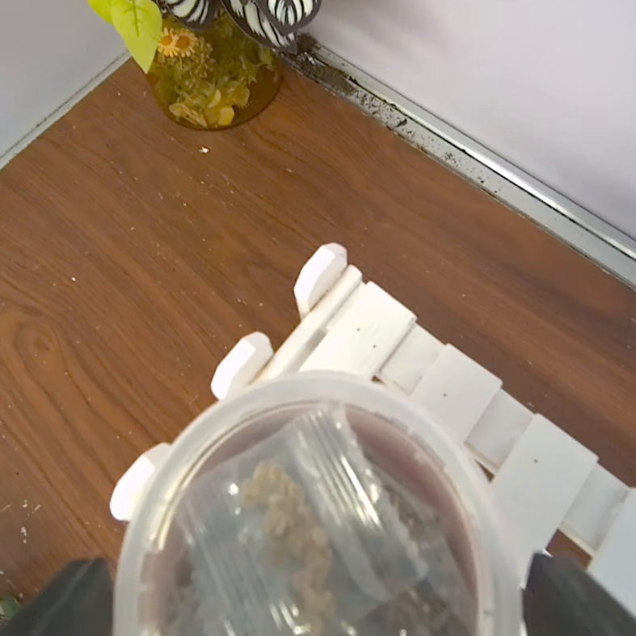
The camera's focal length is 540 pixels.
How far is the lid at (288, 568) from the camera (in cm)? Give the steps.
True span ≈ 6.6 cm
Opposite edges: (119, 568), (510, 568)
Span in the image = 510 − 119 = 391 px
Depth = focal length × true span / span in the image = 540 × 6.6 / 391 = 9.1 cm
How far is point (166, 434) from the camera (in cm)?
45.4
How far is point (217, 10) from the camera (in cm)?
37.7
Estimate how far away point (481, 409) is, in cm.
16.6
